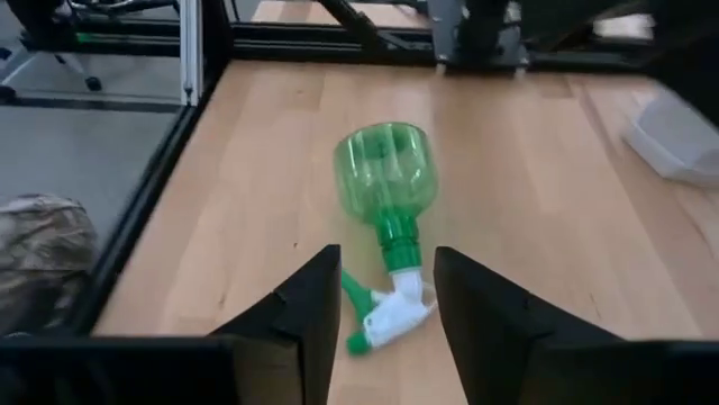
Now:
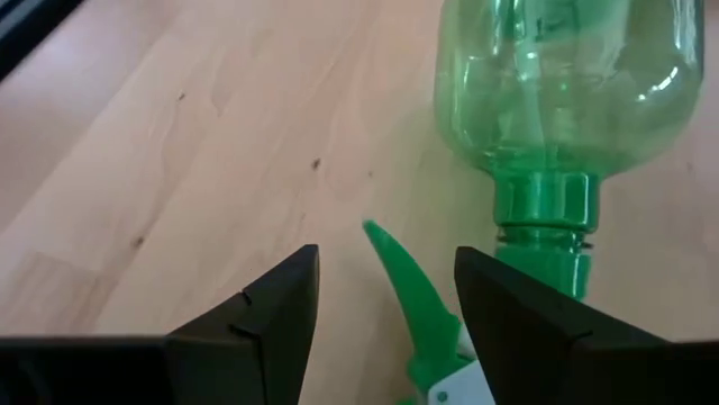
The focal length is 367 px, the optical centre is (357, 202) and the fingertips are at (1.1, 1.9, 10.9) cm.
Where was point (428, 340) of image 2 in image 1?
[358, 300]
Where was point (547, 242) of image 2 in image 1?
[399, 245]
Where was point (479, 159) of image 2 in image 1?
[366, 218]
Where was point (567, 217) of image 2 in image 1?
[403, 234]
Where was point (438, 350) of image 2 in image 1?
[364, 305]
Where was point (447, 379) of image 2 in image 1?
[369, 314]
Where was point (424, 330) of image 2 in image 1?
[355, 296]
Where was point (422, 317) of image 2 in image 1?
[355, 294]
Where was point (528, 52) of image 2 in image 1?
[366, 173]
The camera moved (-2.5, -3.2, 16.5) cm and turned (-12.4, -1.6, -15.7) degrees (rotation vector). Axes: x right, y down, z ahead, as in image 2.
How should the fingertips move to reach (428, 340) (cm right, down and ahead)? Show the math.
In image 1: (358, 300)
Lens distortion: small
Without the rotation = (358, 300) rotated by (12.4, 1.6, 15.7) degrees = (353, 217)
Parallax in y = 217 - 340 = -123 px
Pixels from centre = 217 - 202 = 15 px
Depth = (focal length · move down - pixels from centre · move ahead) / parallax = (367 · (-3.2) - 15 · 16.5) / (-123) = (-1174.4 - 247.5) / (-123) = -1421.9 / (-123) = 11.6 cm
Right of the camera = (x - centre x) · depth / focal length = (428 - 357) · 11.6 / 367 = 2.2 cm
Down from the camera = (y - centre y) · depth / focal length = (340 - 202) · 11.6 / 367 = 4.4 cm
From the fingertips = (right, down, depth) - fingertips = (2.2, 4.4, 11.6) - (1.1, 1.9, 10.9) = (1.1, 2.5, 0.7) cm
Would closing now pinch that exact spot? no
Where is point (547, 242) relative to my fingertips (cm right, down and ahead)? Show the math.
In image 1: (399, 245)
Lens distortion: small
Without the rotation = (399, 245) rotated by (12.4, 1.6, 15.7) degrees = (407, 177)
Parallax in x = 407 - 547 = -140 px
Pixels from centre = 407 - 357 = 50 px
Depth = (focal length · move right - pixels from centre · move ahead) / parallax = (367 · (-2.5) - 50 · 16.5) / (-140) = (-917.5 - 825) / (-140) = -1742.5 / (-140) = 12.4 cm
Right of the camera = (x - centre x) · depth / focal length = (547 - 357) · 12.4 / 367 = 6.4 cm
Down from the camera = (y - centre y) · depth / focal length = (242 - 202) · 12.4 / 367 = 1.4 cm
From the fingertips = (right, down, depth) - fingertips = (6.4, 1.4, 12.4) - (1.1, 1.9, 10.9) = (5.3, -0.5, 1.5) cm
Would closing now pinch that exact spot? no
